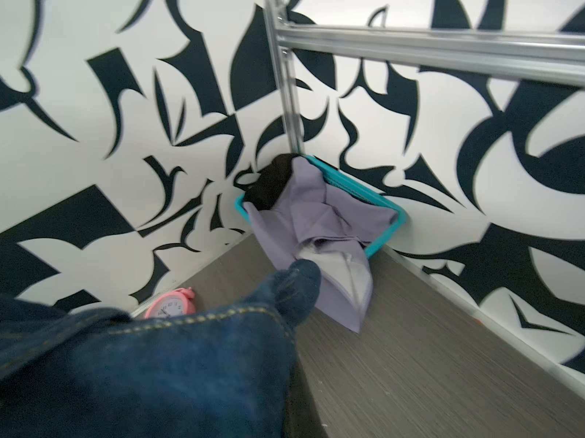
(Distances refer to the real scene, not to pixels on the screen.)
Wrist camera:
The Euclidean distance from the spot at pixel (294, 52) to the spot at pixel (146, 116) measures 346 mm.
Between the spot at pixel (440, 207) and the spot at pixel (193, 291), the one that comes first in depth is the spot at pixel (440, 207).
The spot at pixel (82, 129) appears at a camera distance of 420 mm.
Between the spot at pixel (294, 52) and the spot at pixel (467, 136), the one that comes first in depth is the spot at pixel (467, 136).
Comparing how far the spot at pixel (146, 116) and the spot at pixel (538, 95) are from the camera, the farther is the spot at pixel (146, 116).
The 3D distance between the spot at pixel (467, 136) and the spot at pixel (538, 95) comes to 84 mm.
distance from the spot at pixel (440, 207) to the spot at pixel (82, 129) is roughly 655 mm
